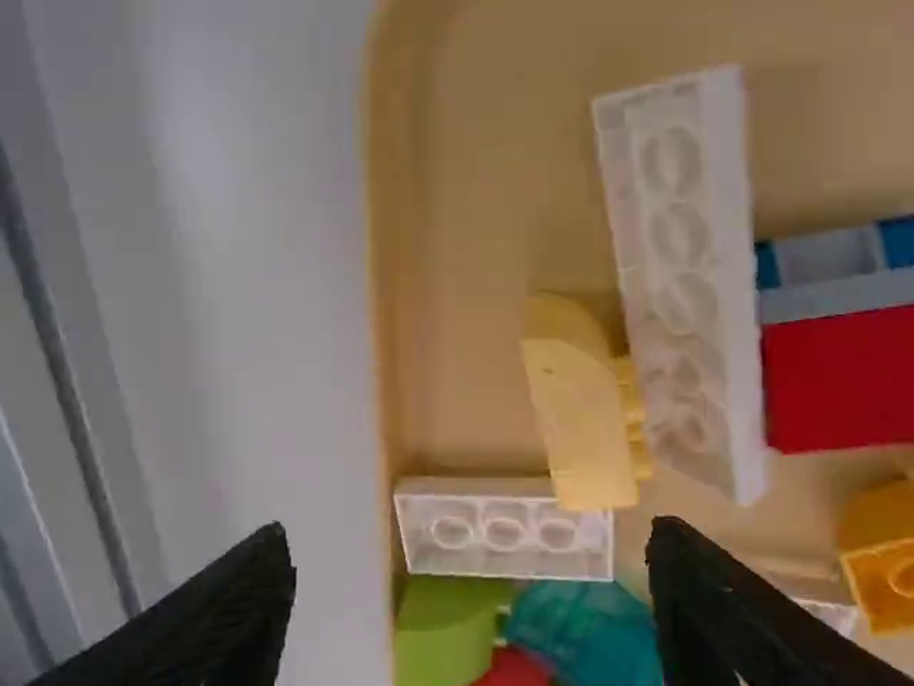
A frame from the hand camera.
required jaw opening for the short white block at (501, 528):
3.2 centimetres
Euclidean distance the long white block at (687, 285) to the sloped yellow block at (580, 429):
4.2 centimetres
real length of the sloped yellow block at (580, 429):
5.6 centimetres
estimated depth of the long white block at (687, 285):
12.8 centimetres
